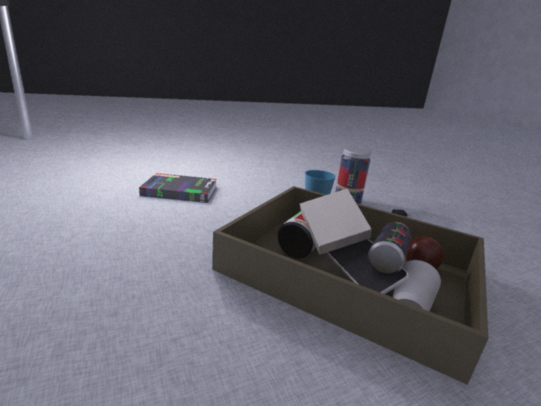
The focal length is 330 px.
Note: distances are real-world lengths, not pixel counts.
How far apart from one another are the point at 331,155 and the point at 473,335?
1.096 metres

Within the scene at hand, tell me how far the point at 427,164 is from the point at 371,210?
0.861m

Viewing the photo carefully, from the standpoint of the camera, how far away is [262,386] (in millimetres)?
382

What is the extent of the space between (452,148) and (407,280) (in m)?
1.569

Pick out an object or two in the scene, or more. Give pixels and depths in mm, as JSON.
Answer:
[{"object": "ball", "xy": [426, 251], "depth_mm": 594}, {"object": "can", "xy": [390, 248], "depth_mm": 494}, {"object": "book", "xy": [178, 187], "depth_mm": 857}, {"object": "box", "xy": [335, 221], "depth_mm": 580}]

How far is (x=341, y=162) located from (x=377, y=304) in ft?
1.651

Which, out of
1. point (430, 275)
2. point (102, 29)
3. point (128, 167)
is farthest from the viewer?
point (102, 29)

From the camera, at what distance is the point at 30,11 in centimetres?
212.2

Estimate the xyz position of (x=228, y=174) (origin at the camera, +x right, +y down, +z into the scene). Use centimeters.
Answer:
(-13.4, -9.2, 106.9)

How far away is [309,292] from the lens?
0.489 metres

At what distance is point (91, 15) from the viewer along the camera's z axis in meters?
2.260

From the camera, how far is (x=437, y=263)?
59.5cm

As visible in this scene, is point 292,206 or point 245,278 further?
point 292,206

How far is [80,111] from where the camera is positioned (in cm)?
184.2

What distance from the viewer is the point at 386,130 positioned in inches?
84.72

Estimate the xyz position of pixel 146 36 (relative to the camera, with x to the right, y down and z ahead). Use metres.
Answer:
(-0.910, -1.218, 2.441)

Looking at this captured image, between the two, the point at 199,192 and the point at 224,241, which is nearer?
the point at 224,241

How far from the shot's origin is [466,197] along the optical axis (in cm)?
106.0
